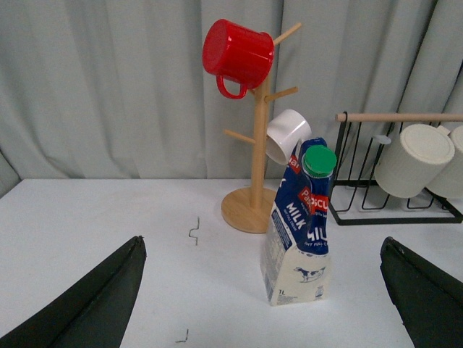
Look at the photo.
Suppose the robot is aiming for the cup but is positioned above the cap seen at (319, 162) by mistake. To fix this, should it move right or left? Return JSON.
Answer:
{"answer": "left"}
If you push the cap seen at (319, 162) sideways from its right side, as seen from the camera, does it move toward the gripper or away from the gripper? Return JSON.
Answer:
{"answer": "toward the gripper"}
